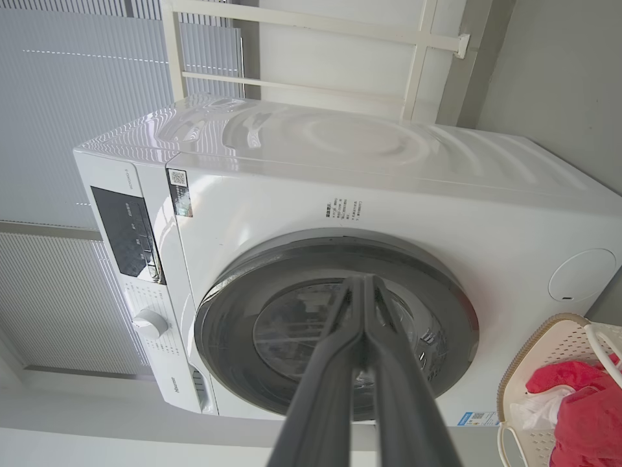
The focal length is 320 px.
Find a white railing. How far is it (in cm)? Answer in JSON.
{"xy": [418, 37], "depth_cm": 113.3}
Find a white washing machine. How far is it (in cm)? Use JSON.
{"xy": [263, 198], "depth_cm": 43.3}
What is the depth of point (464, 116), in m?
1.147
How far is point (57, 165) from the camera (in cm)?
139.7
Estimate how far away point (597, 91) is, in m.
0.615
